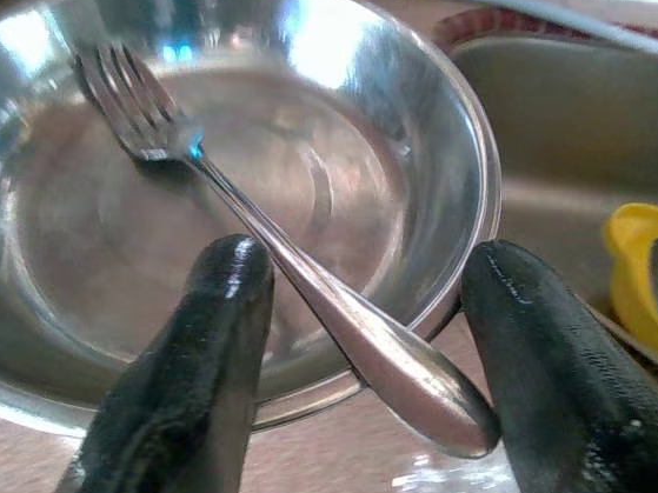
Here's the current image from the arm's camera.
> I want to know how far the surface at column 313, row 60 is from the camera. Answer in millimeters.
197 mm.
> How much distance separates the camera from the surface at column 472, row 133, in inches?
5.9 in from the camera.
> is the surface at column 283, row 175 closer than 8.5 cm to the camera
no
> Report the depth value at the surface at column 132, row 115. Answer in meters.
Depth: 0.178 m.
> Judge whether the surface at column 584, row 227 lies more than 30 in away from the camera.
no
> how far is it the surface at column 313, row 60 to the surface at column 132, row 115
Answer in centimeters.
My estimate is 7.6 cm.
